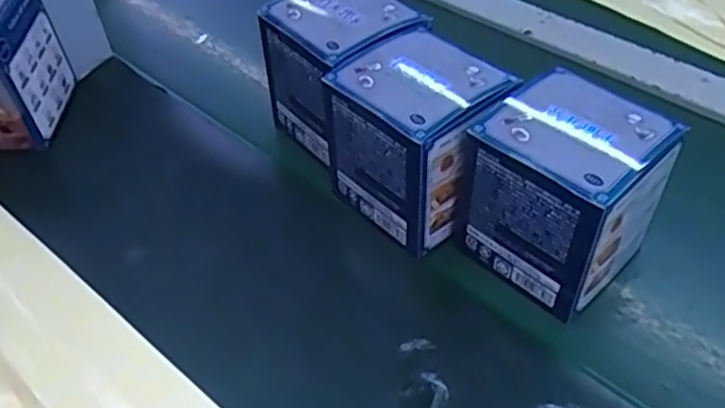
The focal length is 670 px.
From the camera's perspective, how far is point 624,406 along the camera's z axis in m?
0.333

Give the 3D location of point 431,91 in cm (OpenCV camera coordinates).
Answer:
(3.7, -6.0, 35.7)

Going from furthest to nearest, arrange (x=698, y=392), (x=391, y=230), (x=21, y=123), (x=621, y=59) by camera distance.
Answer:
(x=621, y=59) > (x=21, y=123) > (x=391, y=230) > (x=698, y=392)

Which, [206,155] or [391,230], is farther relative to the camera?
[206,155]

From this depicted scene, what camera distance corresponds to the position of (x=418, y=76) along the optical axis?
0.368m

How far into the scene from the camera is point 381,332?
0.371m

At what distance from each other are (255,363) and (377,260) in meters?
0.094

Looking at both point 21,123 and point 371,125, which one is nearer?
point 371,125

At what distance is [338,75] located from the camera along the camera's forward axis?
379 mm

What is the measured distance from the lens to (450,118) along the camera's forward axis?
349 millimetres

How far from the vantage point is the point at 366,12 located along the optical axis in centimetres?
42.3

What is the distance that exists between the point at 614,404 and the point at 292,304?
0.610ft

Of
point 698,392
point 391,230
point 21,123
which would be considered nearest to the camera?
point 698,392

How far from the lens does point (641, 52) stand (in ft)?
1.792

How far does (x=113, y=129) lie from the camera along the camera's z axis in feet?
1.642

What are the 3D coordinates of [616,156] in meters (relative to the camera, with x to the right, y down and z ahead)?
(0.121, -0.023, 0.322)

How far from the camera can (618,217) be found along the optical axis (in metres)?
0.327

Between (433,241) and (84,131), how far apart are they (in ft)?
0.914

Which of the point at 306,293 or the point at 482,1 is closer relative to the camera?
the point at 306,293

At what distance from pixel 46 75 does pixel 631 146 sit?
394 mm

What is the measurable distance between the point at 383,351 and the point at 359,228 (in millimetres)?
90

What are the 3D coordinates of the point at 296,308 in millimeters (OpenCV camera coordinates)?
(-39, 62, 402)
